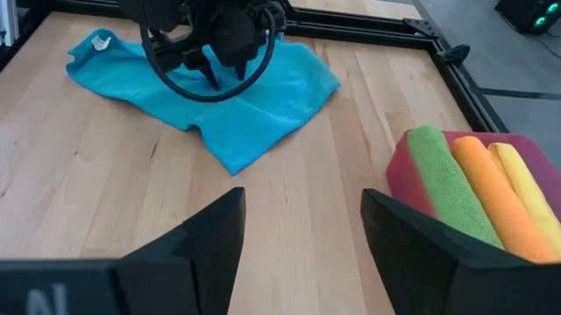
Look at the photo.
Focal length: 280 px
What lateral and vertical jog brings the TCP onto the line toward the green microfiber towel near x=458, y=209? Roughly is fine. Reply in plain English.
Pointing the fingers straight at the green microfiber towel calls for a shift of 17 cm right and 9 cm down.
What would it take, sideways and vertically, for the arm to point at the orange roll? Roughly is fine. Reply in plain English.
The planar move that aligns the end effector with the orange roll is 24 cm right and 12 cm down.
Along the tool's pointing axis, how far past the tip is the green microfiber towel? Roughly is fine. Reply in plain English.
The fingertips would come level with the green microfiber towel after a forward move of 15 cm.
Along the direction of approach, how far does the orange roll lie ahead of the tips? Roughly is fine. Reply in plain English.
To be level with the orange roll, the gripper must still advance 14 cm.
